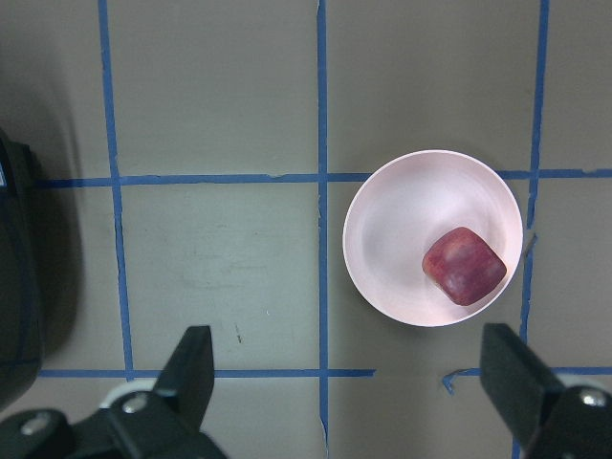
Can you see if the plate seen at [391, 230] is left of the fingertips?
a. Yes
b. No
b
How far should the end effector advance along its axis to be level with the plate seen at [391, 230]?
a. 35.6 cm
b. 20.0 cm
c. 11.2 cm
a
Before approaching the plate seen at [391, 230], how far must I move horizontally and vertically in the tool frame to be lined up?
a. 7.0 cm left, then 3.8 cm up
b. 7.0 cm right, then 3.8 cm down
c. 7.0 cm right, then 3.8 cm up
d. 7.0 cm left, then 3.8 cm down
b
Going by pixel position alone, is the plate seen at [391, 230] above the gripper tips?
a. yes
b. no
a
